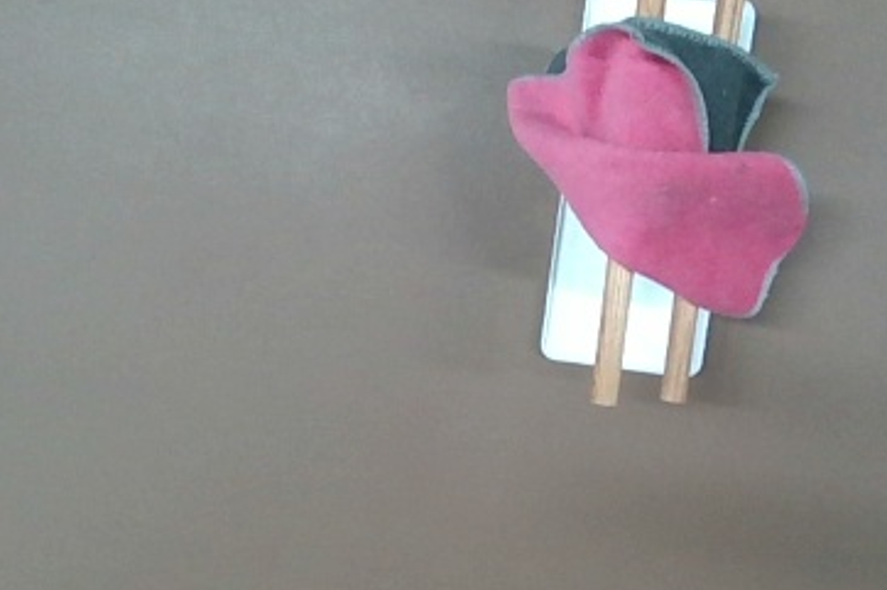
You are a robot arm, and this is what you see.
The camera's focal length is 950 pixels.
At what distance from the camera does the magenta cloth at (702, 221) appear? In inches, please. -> 20
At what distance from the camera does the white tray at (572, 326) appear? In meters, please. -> 0.62
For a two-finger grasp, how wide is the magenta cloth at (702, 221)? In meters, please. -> 0.08
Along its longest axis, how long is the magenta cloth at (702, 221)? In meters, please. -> 0.17
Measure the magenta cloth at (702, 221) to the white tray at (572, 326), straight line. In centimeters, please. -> 15
